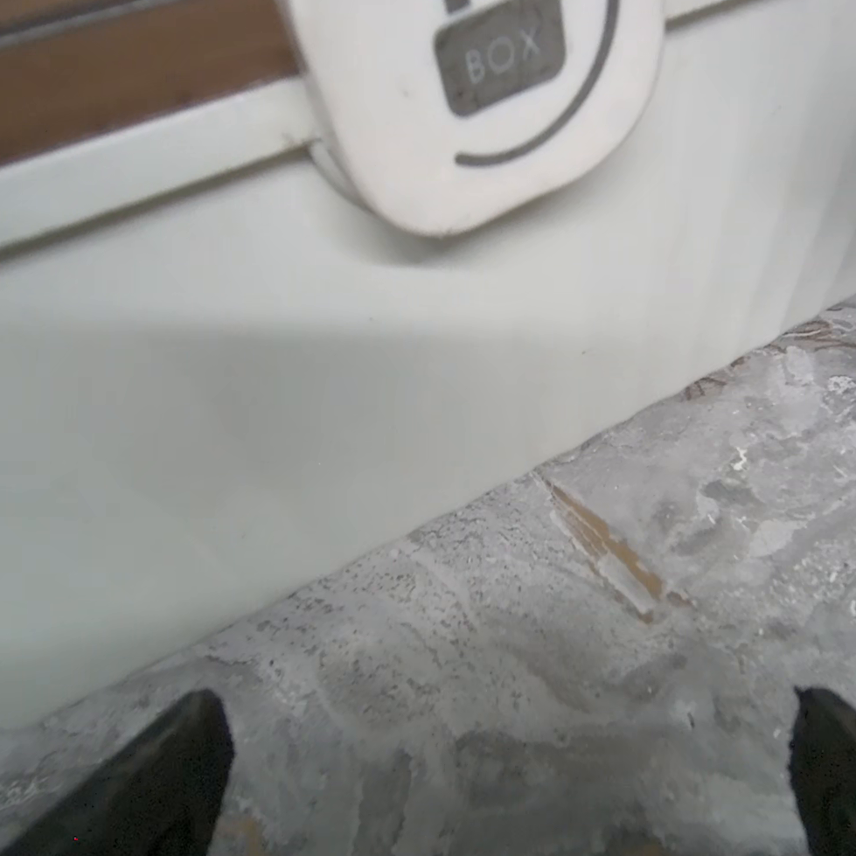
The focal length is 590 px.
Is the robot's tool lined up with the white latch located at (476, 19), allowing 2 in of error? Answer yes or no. No.
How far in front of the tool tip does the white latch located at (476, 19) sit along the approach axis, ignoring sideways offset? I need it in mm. 24
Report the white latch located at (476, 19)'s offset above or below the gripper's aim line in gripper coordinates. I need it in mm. up: 94
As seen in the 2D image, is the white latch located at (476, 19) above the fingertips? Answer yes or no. Yes.
